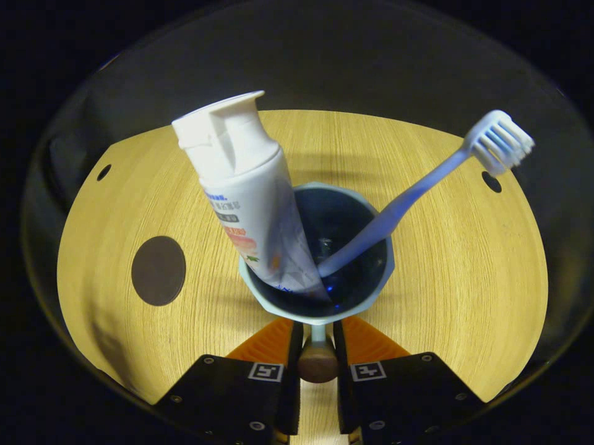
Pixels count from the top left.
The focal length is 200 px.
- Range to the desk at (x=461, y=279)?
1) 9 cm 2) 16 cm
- 2) 16 cm
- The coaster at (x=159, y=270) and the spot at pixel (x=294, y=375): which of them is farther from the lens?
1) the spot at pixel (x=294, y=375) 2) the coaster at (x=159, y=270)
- 2) the coaster at (x=159, y=270)
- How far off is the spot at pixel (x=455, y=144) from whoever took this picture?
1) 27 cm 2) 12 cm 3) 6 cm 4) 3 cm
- 1) 27 cm
